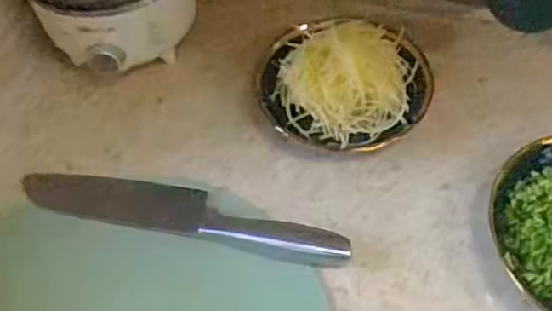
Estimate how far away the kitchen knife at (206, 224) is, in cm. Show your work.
Edge pixels: (23, 180), (352, 248)
Physical span across the view ≈ 28.0 cm
Span in the image = √((352 − 23)² + (248 − 180)²) = 336 px
Focal length ≈ 640 px
Depth = focal length × physical span ÷ span in the image = 640 × 28.0 ÷ 336 = 53.3 cm
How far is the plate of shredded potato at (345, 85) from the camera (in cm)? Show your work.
Edge pixels: (258, 84), (433, 84)
Physical span across the view ≈ 16.9 cm
Span in the image = 433 − 258 = 175 px
Depth = focal length × physical span ÷ span in the image = 640 × 16.9 ÷ 175 = 61.8 cm
